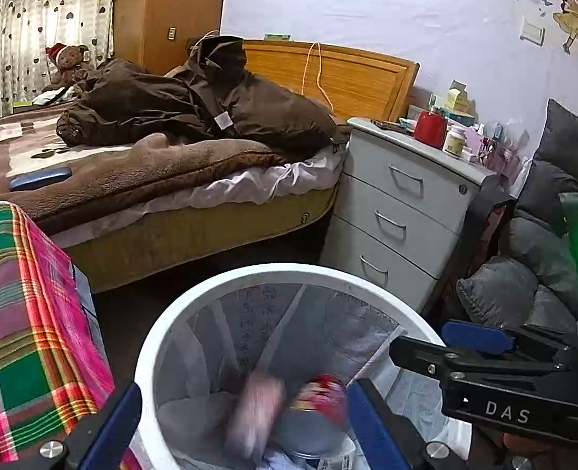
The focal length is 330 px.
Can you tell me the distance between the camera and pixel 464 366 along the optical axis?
130mm

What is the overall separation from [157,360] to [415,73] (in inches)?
47.22

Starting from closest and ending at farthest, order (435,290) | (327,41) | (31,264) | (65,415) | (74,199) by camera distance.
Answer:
(65,415), (31,264), (74,199), (435,290), (327,41)

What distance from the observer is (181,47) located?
172.4 centimetres

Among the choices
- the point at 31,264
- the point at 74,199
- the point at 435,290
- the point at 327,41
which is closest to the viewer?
the point at 31,264

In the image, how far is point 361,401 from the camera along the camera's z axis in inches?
3.64

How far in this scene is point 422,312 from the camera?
826mm

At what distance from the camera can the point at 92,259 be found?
525 millimetres

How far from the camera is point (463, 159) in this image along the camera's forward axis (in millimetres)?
733

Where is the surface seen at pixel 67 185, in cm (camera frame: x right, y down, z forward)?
(-38.8, -10.9, 48.5)

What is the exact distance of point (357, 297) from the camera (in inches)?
11.30

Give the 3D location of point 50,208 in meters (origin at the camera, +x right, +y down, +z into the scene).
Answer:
(-0.394, -0.065, 0.443)

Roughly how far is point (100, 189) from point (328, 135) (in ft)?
1.888

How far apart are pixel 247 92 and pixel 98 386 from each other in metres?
0.787

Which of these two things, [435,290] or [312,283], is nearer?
[312,283]

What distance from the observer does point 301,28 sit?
4.562ft

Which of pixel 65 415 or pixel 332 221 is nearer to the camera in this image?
pixel 65 415

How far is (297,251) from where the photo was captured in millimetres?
1162

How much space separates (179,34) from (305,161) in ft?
4.986

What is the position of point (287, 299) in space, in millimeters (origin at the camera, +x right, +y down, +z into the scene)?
(-1, 59, 296)

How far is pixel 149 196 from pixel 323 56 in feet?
3.473

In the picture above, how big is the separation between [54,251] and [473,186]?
0.803m

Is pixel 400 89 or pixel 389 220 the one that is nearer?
pixel 389 220
